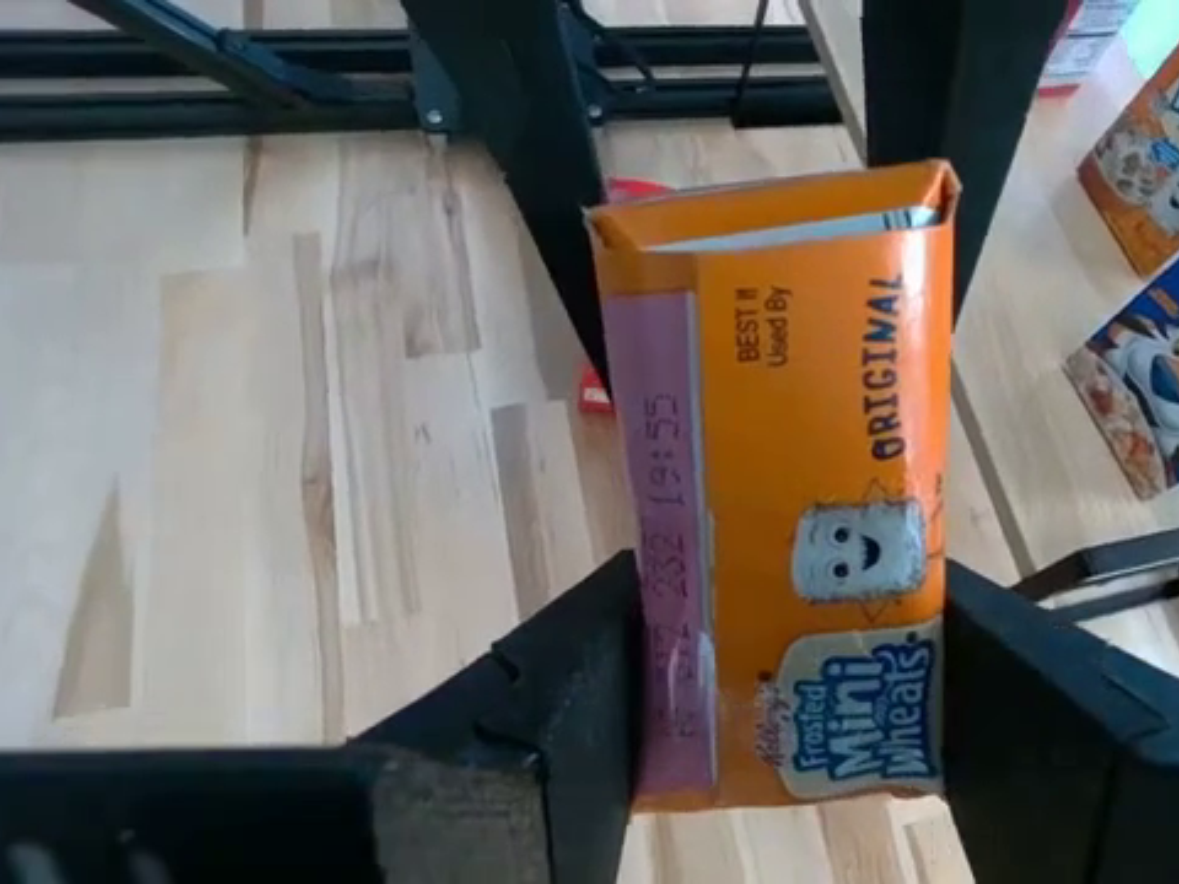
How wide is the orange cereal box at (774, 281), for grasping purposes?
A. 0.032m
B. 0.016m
A
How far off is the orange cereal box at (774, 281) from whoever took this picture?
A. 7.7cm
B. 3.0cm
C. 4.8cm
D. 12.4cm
A
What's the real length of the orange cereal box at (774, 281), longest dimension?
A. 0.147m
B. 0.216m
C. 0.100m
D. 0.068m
D
